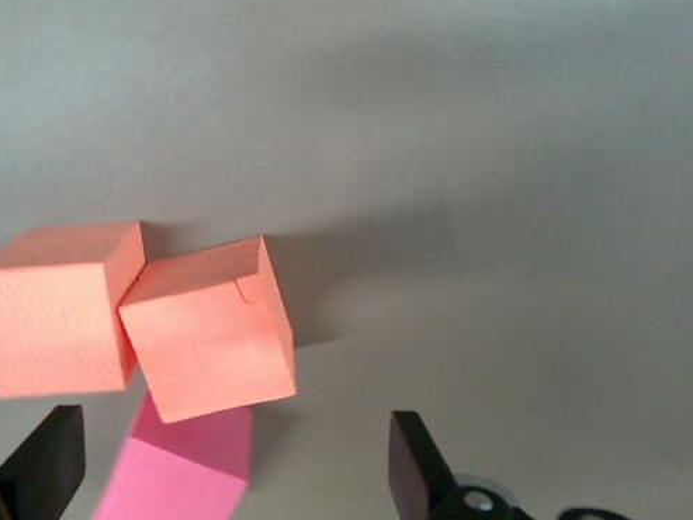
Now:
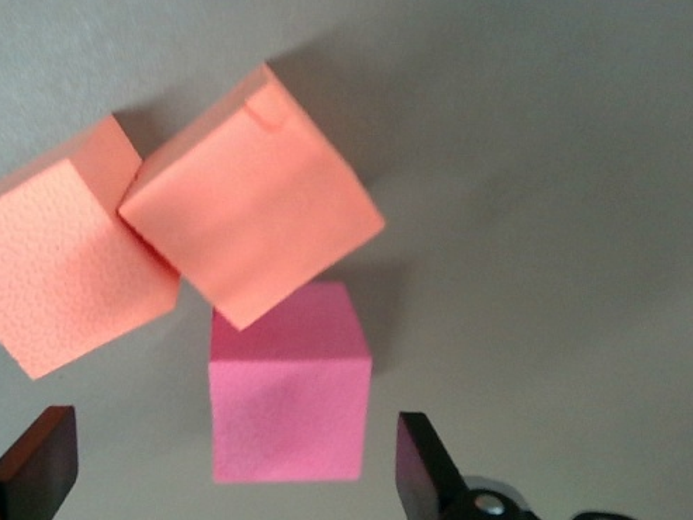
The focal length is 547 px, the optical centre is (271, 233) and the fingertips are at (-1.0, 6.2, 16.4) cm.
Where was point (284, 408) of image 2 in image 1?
[168, 493]
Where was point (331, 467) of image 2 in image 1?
out of view
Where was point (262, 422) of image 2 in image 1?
[147, 497]
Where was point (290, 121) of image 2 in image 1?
[260, 302]
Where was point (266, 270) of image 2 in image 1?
[201, 391]
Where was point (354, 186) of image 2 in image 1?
[287, 361]
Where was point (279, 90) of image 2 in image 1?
[261, 278]
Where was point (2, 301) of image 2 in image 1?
[4, 334]
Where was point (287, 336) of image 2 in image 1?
[194, 440]
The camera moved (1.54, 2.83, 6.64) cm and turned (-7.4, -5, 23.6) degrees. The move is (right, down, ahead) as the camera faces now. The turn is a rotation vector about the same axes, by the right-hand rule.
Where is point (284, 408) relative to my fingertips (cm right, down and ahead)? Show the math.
Same point in image 1: (168, 493)
Lens distortion: small
Corrected for the turn = (168, 493) rotated by (7.4, 5, -23.6) degrees = (312, 420)
Parallax in x = 312 - 284 = 28 px
Pixels from centre = 312 - 271 = 41 px
Depth = (focal length × move right - pixels from centre × move ahead) / parallax = (547 × 1.54 - 41 × 6.64) / 28 = (842.38 - 272.24) / 28 = 570.14 / 28 = 20.4 cm
Right of the camera = (x - centre x) × depth / focal length = (284 - 271) × 20.4 / 547 = 0.5 cm
Down from the camera = (y - centre y) × depth / focal length = (408 - 233) × 20.4 / 547 = 6.5 cm
From the fingertips = (right, down, depth) - fingertips = (0.5, 6.5, 20.4) - (-1.0, 6.2, 16.4) = (1.5, 0.3, 4.0) cm
Would the fingertips close on that exact spot? no
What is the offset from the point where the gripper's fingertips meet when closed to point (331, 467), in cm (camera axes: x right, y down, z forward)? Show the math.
Same point in image 1: out of view, so can't triangulate
Depth ≈ 21.7 cm
Right of the camera = (x - centre x) × depth / focal length = (331 - 271) × 21.7 / 547 = 2.4 cm
Down from the camera = (y - centre y) × depth / focal length = (467 - 233) × 21.7 / 547 = 9.3 cm
From the fingertips = (right, down, depth) - fingertips = (2.4, 9.3, 21.7) - (-1.0, 6.2, 16.4) = (3.4, 3.1, 5.3) cm
Would the fingertips close on that exact spot? no
